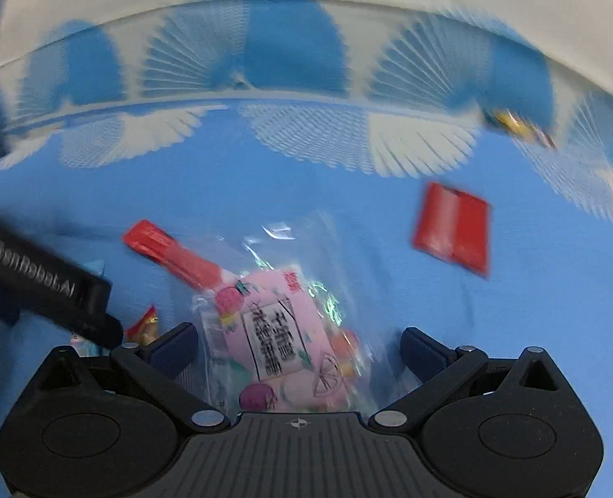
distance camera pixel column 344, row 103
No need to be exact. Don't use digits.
thirty-three centimetres
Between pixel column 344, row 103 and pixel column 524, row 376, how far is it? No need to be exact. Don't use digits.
thirty-four centimetres
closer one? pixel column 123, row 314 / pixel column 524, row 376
pixel column 524, row 376
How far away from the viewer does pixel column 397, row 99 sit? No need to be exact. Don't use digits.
thirty-three centimetres
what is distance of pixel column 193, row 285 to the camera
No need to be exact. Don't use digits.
seventeen centimetres
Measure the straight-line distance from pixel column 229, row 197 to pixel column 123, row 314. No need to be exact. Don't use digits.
eleven centimetres
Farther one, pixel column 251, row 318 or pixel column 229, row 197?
pixel column 229, row 197
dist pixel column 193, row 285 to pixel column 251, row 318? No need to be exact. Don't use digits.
five centimetres
